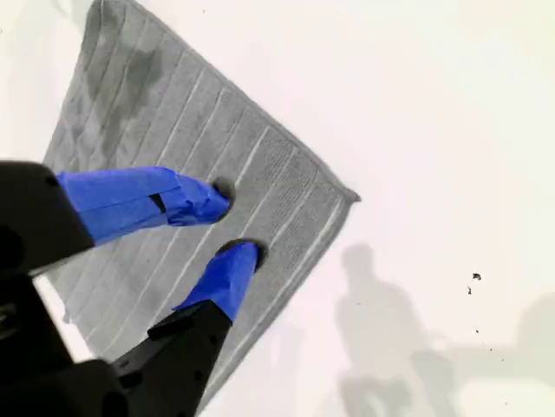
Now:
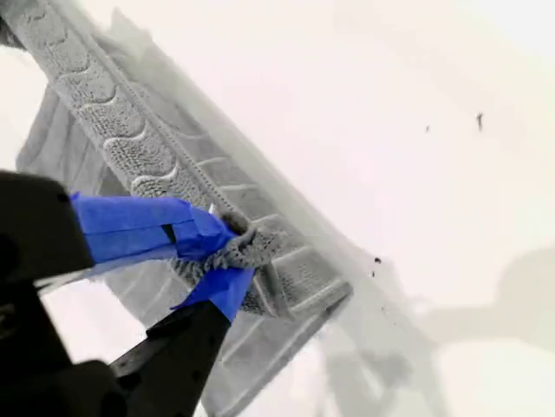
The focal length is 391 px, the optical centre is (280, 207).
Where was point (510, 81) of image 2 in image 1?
out of view
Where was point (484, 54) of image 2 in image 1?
out of view
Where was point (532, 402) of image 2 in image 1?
out of view
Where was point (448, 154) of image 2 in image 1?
out of view
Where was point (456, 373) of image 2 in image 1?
out of view
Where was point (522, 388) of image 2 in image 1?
out of view
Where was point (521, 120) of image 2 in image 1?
out of view
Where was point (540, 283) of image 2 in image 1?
out of view
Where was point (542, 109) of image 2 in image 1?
out of view
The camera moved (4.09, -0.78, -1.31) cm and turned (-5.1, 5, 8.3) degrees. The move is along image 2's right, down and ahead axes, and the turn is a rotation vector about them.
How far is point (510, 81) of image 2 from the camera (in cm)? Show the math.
Same point in image 1: out of view, so can't triangulate
Depth: about 16.0 cm
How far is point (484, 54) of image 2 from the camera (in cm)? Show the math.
Same point in image 1: out of view, so can't triangulate
Depth: about 16.3 cm
